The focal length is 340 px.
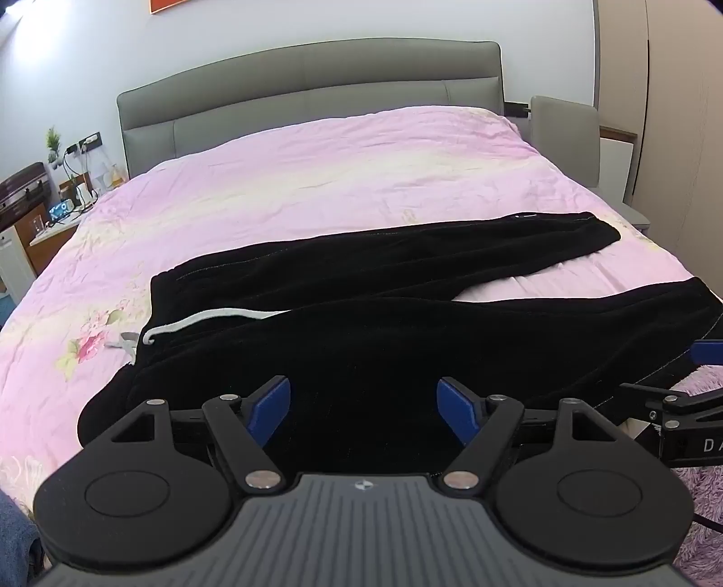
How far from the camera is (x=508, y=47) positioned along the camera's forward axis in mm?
1148

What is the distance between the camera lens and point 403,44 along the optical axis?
109.4cm

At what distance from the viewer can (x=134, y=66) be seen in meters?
0.99

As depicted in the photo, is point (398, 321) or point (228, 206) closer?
point (398, 321)

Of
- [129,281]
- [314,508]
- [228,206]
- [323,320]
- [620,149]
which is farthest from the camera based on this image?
[620,149]

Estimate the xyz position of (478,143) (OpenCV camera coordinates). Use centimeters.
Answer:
(35.0, -48.4, 89.5)

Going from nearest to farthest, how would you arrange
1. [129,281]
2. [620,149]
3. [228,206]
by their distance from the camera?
1. [129,281]
2. [228,206]
3. [620,149]

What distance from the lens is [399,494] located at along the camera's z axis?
5.5cm

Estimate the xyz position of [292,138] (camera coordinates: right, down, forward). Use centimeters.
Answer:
(-23.1, -51.7, 94.9)

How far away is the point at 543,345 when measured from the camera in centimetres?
31.8

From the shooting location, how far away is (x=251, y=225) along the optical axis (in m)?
0.62

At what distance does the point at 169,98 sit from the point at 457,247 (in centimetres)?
142.1

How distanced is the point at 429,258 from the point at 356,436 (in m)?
0.26

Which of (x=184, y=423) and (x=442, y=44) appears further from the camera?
(x=442, y=44)

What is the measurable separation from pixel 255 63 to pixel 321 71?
28.5cm

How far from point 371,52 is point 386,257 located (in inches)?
45.93

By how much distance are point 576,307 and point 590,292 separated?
0.07 metres

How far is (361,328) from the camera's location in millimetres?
331

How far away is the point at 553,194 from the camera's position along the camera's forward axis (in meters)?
0.62

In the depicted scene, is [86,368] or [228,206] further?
[228,206]

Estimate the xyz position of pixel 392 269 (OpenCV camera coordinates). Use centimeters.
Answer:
(3.3, -3.9, 41.0)

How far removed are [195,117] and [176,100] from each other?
13.8 cm

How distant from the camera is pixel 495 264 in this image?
0.44m
